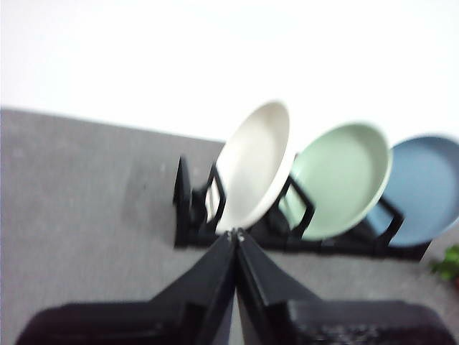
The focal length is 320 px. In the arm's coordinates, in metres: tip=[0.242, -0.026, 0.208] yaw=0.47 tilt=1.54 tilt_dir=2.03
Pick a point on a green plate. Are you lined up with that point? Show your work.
Green plate: at (341, 170)
Spot straight below the gripper: below the picture
Offset right in the picture ~ 0.191 m
Offset up in the picture ~ 0.367 m
Picture right, in the arm's axes = (cos(yaw), sin(yaw)) = (cos(0.47), sin(0.47)) = (0.892, 0.453)
Picture up, in the arm's axes = (-sin(yaw), cos(yaw)) = (-0.453, 0.892)
Move = offset right * picture right + offset up * picture up = 0.191 * (0.892, 0.453) + 0.367 * (-0.453, 0.892) = (0.004, 0.414) m
Goal = tip + move = (0.242, -0.026) + (0.004, 0.414) = (0.246, 0.388) m
Length of the move = sqrt(0.004**2 + 0.414**2) = 0.414 m
Lined up (within 0.02 m)? 0.414 >= 0.02, so no
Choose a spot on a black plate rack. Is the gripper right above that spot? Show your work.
Black plate rack: at (271, 231)
Spot straight below the gripper: below the picture
Offset right in the picture ~ 0.096 m
Offset up in the picture ~ 0.307 m
Picture right, in the arm's axes = (cos(yaw), sin(yaw)) = (cos(0.47), sin(0.47)) = (0.892, 0.453)
Picture up, in the arm's axes = (-sin(yaw), cos(yaw)) = (-0.453, 0.892)
Move = offset right * picture right + offset up * picture up = 0.096 * (0.892, 0.453) + 0.307 * (-0.453, 0.892) = (-0.053, 0.317) m
Goal = tip + move = (0.242, -0.026) + (-0.053, 0.317) = (0.189, 0.291) m
Length of the move = sqrt((-0.053)**2 + 0.317**2) = 0.321 m
Lined up (within 0.02 m)? 0.321 >= 0.02, so no
